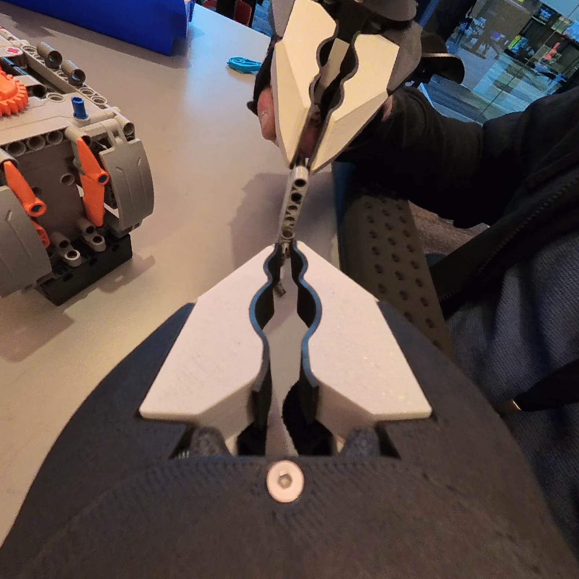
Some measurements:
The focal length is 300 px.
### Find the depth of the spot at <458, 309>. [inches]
12.3 in

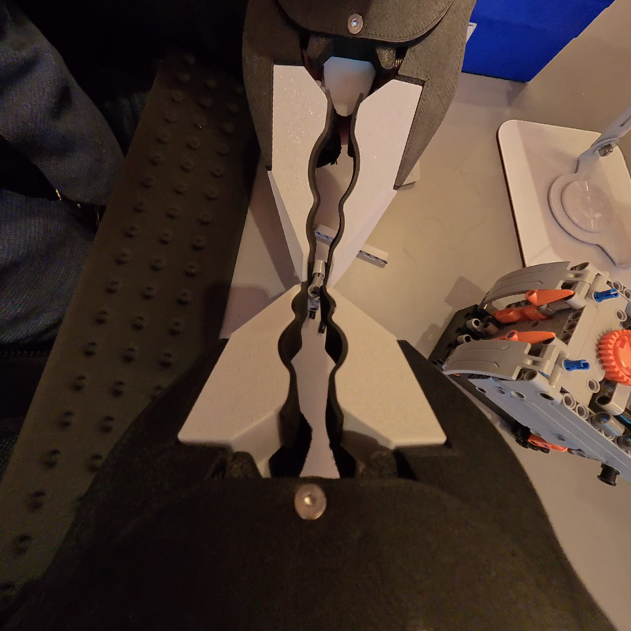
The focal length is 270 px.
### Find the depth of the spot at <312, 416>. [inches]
8.2 in

